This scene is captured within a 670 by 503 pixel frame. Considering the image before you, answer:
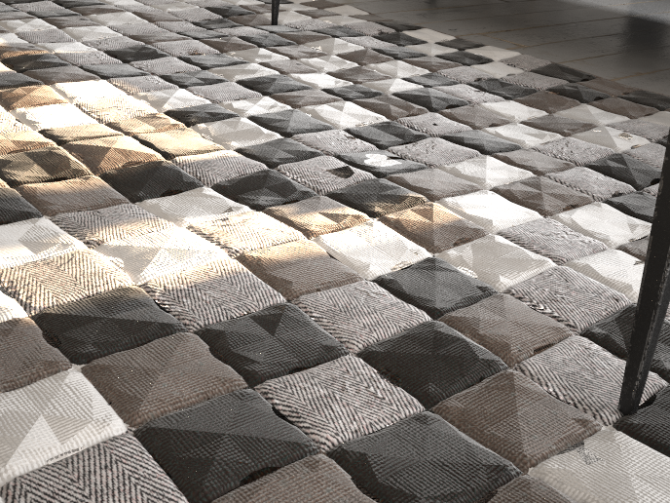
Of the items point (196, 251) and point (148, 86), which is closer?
point (196, 251)

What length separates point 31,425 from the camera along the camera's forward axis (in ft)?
2.12

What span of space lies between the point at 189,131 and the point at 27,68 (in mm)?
437

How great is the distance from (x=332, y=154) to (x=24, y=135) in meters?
0.44

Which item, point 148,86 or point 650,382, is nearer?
point 650,382

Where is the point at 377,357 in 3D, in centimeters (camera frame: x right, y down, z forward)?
(4, 9, 78)

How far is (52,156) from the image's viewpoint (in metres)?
1.15

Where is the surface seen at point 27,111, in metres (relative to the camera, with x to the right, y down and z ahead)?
(-0.48, -0.22, 1.32)

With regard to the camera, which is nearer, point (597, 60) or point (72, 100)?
point (72, 100)

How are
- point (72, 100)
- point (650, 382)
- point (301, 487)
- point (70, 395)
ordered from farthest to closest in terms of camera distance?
point (72, 100) > point (650, 382) > point (70, 395) > point (301, 487)

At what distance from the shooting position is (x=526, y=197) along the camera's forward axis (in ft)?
3.84

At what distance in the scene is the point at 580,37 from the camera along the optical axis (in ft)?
7.68

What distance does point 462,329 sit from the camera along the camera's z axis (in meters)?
0.83

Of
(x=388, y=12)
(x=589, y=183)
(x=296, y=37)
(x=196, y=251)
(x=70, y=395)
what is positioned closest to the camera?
(x=70, y=395)

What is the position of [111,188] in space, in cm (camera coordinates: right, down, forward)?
(-28, -8, 109)

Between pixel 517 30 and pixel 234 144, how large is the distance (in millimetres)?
1359

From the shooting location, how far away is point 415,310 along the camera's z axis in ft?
2.82

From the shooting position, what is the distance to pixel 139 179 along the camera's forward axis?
1.11m

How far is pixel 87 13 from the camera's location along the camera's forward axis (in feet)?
6.60

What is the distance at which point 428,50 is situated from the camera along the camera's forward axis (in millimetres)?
1954

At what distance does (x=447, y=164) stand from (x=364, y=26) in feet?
3.11

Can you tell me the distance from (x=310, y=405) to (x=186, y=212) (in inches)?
15.9

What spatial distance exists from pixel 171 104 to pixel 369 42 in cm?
70
